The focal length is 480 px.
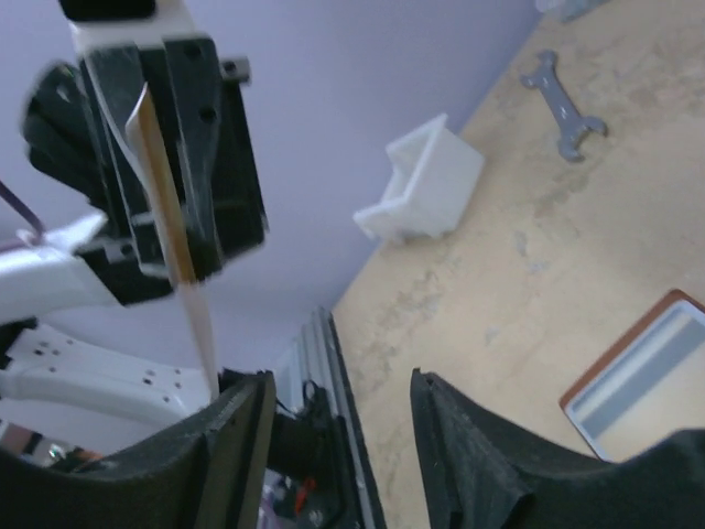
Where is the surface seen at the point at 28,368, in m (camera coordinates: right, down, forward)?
(-0.299, 0.096, 0.433)

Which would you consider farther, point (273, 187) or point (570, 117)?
point (273, 187)

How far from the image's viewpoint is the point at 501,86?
0.655 m

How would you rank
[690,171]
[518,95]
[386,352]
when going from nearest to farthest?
1. [690,171]
2. [386,352]
3. [518,95]

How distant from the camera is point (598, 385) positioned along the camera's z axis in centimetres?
28.4

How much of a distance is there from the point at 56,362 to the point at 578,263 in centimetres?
47.4

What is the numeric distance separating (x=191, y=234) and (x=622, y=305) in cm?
28.8

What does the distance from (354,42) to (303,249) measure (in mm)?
313

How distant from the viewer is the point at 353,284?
75.0 cm

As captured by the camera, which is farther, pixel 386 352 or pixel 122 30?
pixel 386 352

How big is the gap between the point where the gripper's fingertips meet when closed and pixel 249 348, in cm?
72.4

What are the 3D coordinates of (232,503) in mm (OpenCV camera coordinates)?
(-19, 39, 77)

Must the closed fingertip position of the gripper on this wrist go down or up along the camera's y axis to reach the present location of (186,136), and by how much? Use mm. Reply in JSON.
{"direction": "up", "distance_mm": 81}

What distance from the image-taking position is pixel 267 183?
2.358 ft

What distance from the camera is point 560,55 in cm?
56.3

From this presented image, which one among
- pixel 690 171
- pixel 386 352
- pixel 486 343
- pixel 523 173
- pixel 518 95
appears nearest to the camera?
pixel 690 171

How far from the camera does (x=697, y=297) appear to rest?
28.2cm

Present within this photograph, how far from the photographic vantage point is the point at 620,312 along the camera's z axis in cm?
32.1

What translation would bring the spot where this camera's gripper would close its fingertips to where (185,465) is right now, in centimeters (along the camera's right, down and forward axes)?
(-1.9, -0.2, -8.7)

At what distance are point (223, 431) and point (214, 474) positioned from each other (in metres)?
0.014

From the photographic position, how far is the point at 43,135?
0.923 feet

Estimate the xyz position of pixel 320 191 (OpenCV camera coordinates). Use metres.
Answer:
(-0.050, -0.112, 0.733)

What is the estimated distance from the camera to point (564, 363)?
13.40 inches

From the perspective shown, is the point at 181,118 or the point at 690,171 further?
the point at 690,171

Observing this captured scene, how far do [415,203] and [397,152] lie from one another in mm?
158

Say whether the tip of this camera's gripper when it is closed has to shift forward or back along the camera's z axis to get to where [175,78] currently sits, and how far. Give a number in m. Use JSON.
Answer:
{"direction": "forward", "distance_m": 0.061}

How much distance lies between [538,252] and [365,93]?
37.7 centimetres
